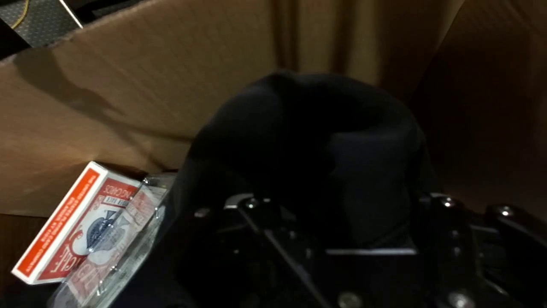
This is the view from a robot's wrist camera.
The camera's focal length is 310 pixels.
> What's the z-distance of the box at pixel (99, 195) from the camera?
0.235 meters.
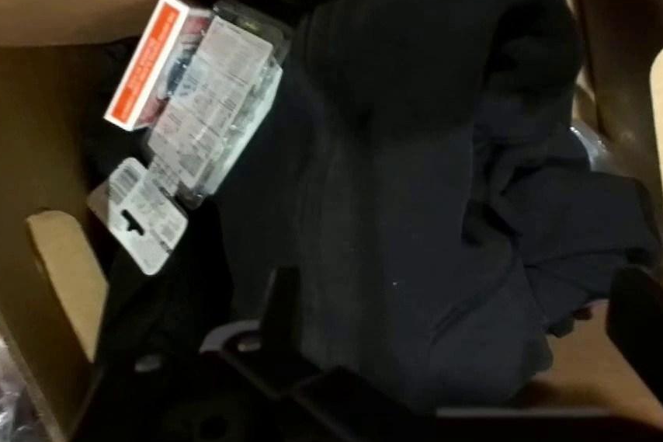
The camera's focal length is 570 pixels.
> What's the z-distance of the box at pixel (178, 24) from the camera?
0.355 meters.
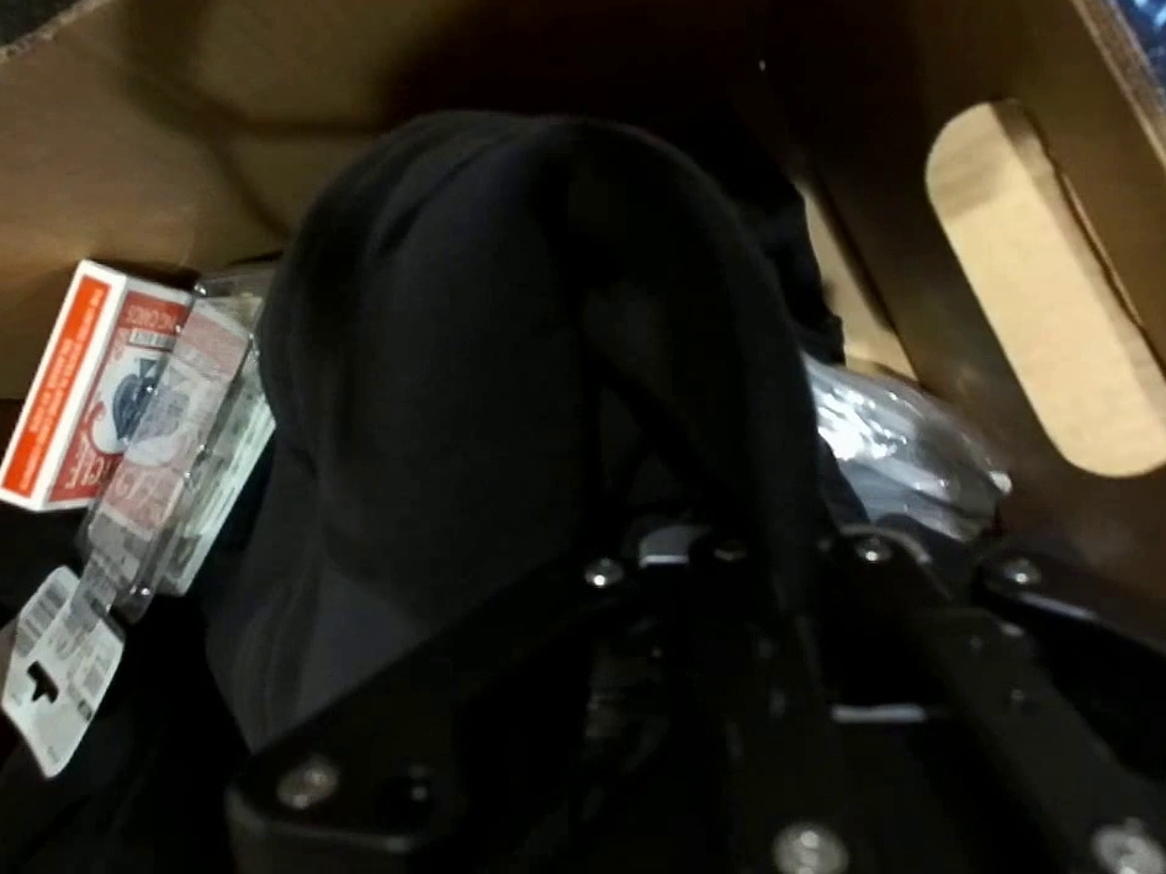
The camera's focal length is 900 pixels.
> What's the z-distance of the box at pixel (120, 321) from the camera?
0.324 meters.
